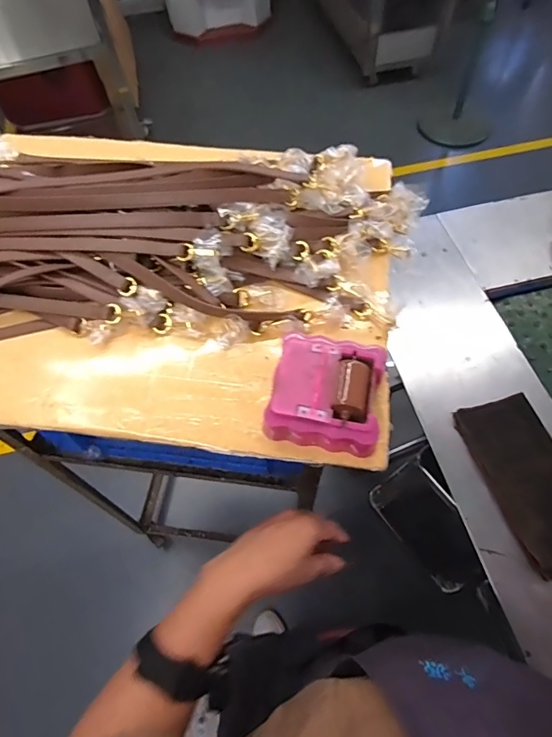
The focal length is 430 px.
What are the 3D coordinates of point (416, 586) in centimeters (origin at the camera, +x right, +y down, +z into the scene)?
(40.8, 63.5, 125.5)

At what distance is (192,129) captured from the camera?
8.342 feet

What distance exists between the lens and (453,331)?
73.8cm

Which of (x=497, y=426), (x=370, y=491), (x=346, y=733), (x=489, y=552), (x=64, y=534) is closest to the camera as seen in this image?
(x=346, y=733)

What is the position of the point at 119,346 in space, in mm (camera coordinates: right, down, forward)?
(-179, -25, 490)

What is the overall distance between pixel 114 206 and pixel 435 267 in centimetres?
57.3

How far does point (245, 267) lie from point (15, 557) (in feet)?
5.068

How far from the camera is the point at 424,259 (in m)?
0.817

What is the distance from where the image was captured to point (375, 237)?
532mm

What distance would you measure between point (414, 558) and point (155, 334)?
1.157 m

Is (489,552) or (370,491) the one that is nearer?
(489,552)

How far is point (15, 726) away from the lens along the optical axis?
1290mm

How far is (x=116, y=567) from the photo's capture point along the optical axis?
1.663m

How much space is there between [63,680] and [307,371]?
5.281ft

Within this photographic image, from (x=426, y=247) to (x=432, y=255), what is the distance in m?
0.019

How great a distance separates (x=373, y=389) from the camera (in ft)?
1.385

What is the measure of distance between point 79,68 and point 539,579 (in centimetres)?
290.1

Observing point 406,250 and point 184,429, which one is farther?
point 406,250

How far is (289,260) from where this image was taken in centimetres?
51.7

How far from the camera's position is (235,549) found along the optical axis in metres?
0.411

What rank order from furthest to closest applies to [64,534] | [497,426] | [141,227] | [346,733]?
[64,534]
[497,426]
[141,227]
[346,733]

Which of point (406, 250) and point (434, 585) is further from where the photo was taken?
point (434, 585)

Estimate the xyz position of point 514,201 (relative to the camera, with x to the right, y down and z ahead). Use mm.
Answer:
(487, -342, 879)
